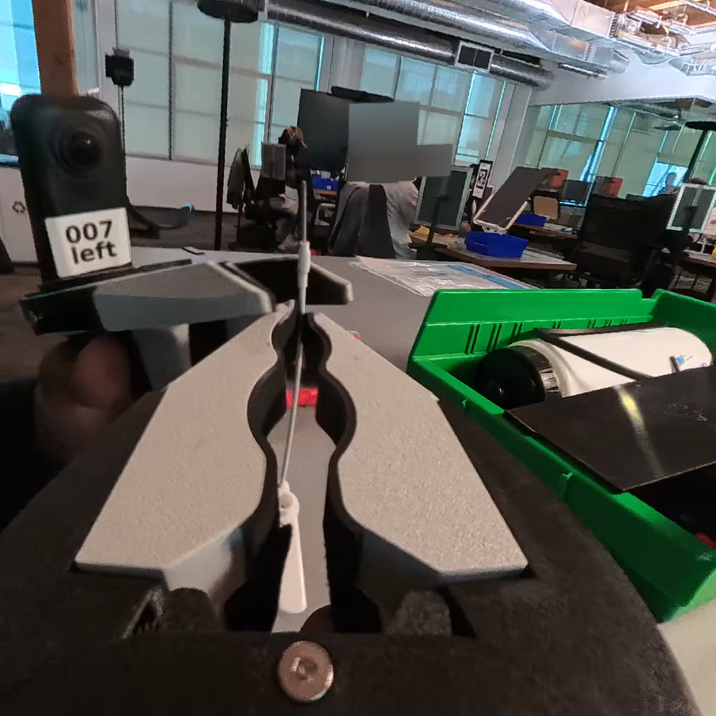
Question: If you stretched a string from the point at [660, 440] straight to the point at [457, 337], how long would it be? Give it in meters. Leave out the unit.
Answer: 0.143

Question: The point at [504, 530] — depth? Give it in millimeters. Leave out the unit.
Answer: 74

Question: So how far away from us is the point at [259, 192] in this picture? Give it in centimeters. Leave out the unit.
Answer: 430.9

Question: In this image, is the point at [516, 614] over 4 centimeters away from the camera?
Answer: Yes

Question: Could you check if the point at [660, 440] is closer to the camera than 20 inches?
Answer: Yes

